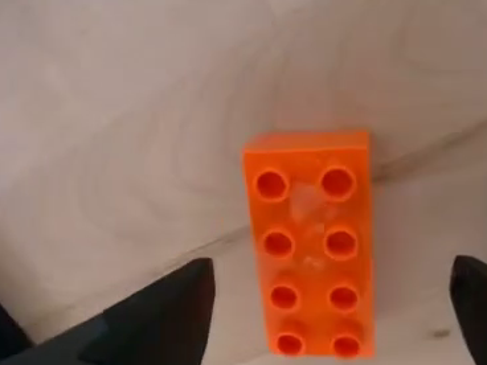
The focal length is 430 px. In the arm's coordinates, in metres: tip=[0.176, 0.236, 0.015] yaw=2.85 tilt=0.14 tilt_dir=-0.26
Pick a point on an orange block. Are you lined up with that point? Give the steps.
Orange block: at (307, 243)
Spot straight below the gripper: (337, 265)
Error right in the picture ~ -0.008 m
Error up in the picture ~ 0.005 m
Picture right, in the arm's axes = (cos(yaw), sin(yaw)) = (cos(2.85), sin(2.85)) = (-0.958, 0.287)
Picture up, in the arm's axes = (-sin(yaw), cos(yaw)) = (-0.287, -0.958)
Move = error right * picture right + error up * picture up = -0.008 * (-0.958, 0.287) + 0.005 * (-0.287, -0.958) = (0.006, -0.007) m
Target = tip + move = (0.176, 0.236) + (0.006, -0.007) = (0.182, 0.229) m
Distance to move = sqrt(0.006**2 + (-0.007)**2) = 0.009 m
Lined up (within 0.02 m)? 0.009 < 0.02, so yes
